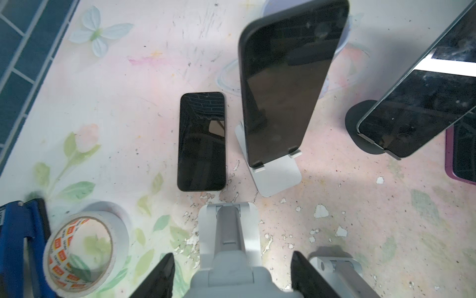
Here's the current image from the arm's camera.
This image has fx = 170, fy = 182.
Would you say the black phone seen at column 202, row 131 is wider than 100 mm?
A. Yes B. No
B

How big is the black phone seen at column 202, row 131 along its longest side?
A. 96 mm B. 146 mm
B

Say the depth of the tape roll.
A. 236 mm B. 135 mm
A

Of the dark phone seen at column 288, row 42 and the white stand seen at column 276, row 176, which one is farther from the camera?
A. the white stand B. the dark phone
A

What distance is there between the dark phone seen at column 288, row 42 and the tape roll seen at column 91, row 236?
A. 597 mm B. 1131 mm C. 315 mm
C

What's the distance from my viewpoint to the black phone seen at column 202, row 131?
A. 175 mm B. 258 mm
B

